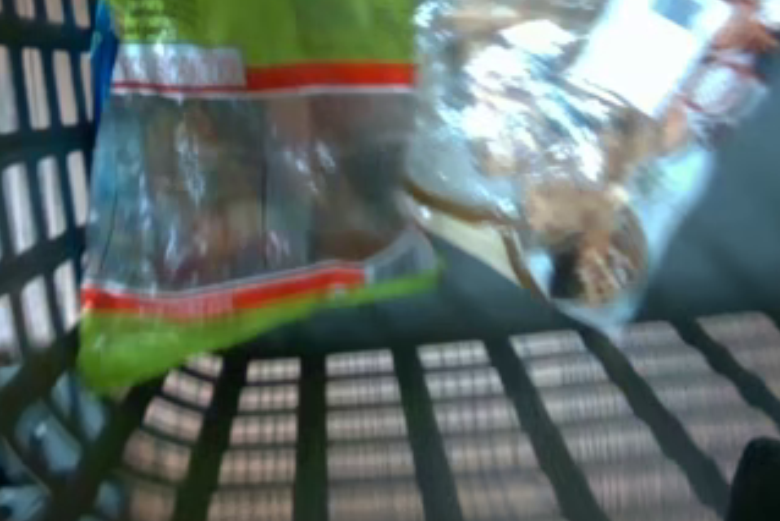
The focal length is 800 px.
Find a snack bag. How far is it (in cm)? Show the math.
Position in the image: (255, 233)
Edge pixels: (105, 114), (410, 92)
Size in the image = √((410 − 105)² + (114 − 92)²) = 306 px
True size ≈ 10.2 cm
Distance from the camera = focal length × true size ÷ size in the image = 800 × 10.2 ÷ 306 = 26.7 cm
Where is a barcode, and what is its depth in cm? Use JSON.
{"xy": [673, 6], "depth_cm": 29.0}
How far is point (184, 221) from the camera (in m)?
0.255
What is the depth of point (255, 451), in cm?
25.3
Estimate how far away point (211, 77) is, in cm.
24.4
